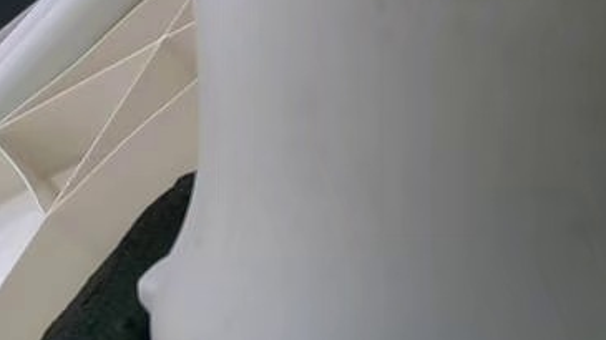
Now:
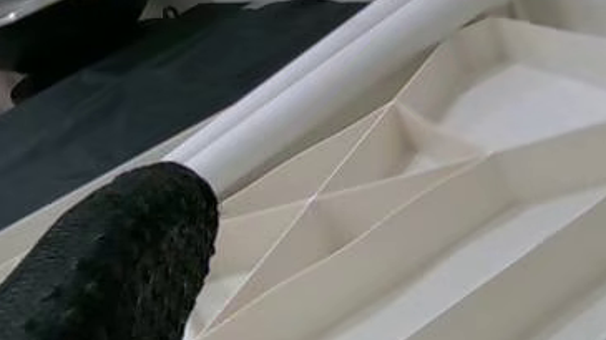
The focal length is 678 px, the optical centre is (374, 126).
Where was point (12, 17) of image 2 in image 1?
out of view
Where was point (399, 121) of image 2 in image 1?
out of view
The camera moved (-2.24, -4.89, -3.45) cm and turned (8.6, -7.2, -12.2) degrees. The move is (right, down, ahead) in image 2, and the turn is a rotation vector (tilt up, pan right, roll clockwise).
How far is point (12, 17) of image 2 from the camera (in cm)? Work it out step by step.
Match in image 1: out of view, so can't triangulate
Depth by eye ~ 87.3 cm
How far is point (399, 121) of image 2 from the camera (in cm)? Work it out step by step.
Match in image 1: out of view, so can't triangulate
Depth by eye ~ 42.7 cm
